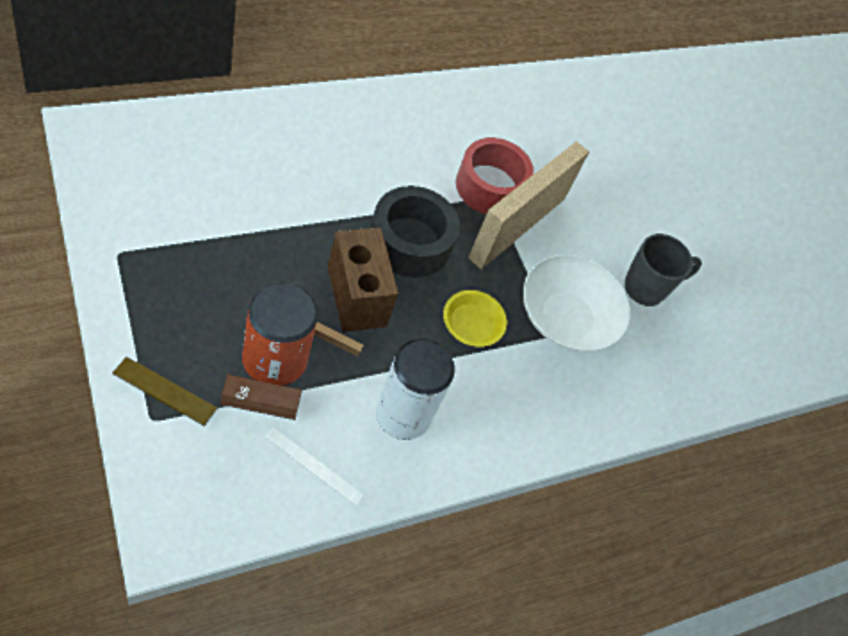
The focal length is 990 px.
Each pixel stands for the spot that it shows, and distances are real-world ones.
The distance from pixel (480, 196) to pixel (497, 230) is 112 mm.
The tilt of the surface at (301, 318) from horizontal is 1°.
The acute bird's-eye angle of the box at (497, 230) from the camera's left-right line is 47°.
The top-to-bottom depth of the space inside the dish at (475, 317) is 12 mm.
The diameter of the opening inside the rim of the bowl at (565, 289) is 138 mm.
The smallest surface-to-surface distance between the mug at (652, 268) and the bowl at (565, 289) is 25 mm.
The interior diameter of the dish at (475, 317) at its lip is 70 mm.
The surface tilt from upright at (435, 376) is 89°.
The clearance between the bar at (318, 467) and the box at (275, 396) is 14 mm.
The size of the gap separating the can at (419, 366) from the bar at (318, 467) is 74 mm.
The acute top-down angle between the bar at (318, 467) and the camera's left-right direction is 34°.
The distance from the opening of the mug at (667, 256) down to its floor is 72 mm.
